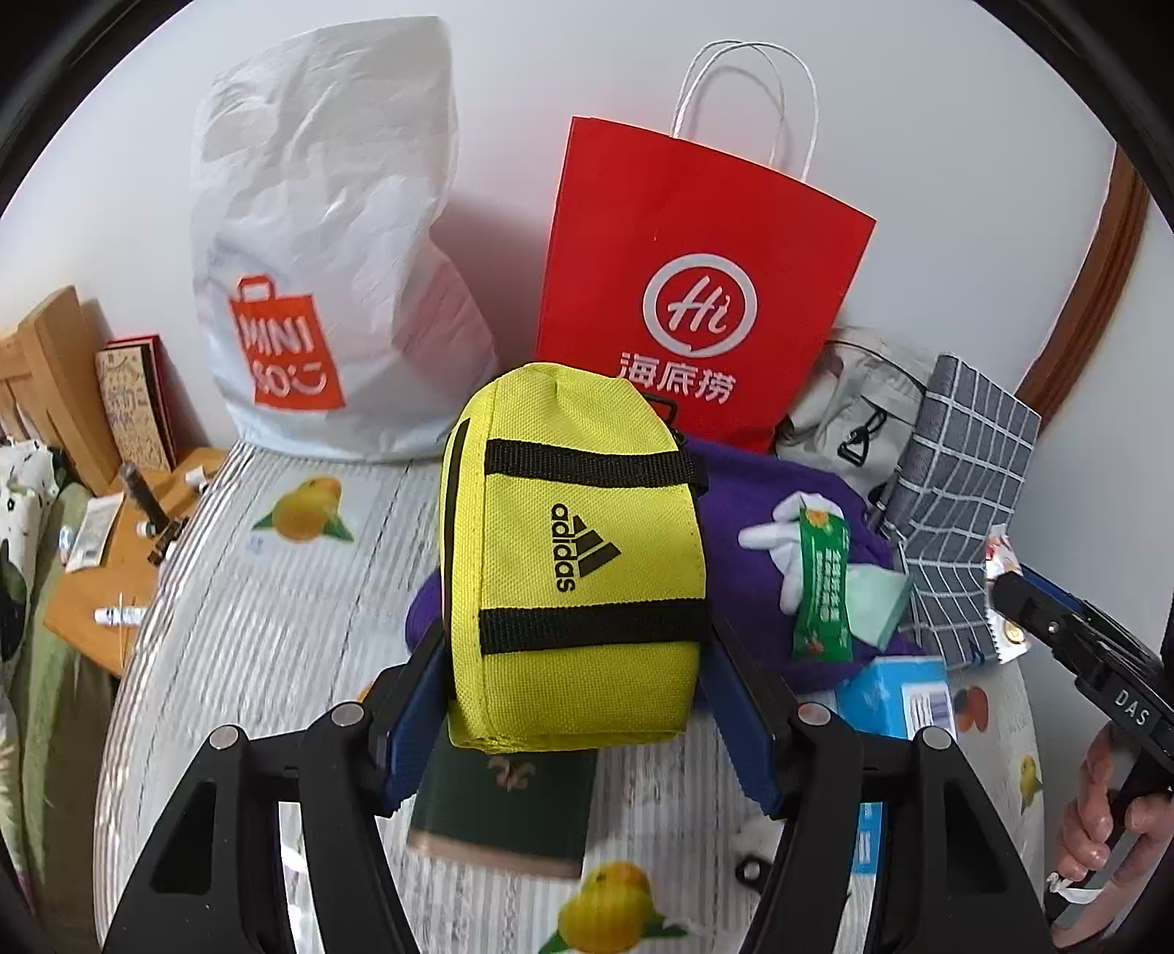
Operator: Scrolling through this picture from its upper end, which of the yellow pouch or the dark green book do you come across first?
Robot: The yellow pouch.
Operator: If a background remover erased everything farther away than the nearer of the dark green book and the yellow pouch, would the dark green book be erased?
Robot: Yes.
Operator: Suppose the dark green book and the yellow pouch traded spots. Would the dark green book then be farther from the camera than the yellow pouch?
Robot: No.
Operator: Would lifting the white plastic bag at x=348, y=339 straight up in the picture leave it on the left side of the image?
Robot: Yes.
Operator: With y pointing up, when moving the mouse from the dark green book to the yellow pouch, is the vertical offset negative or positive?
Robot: Positive.
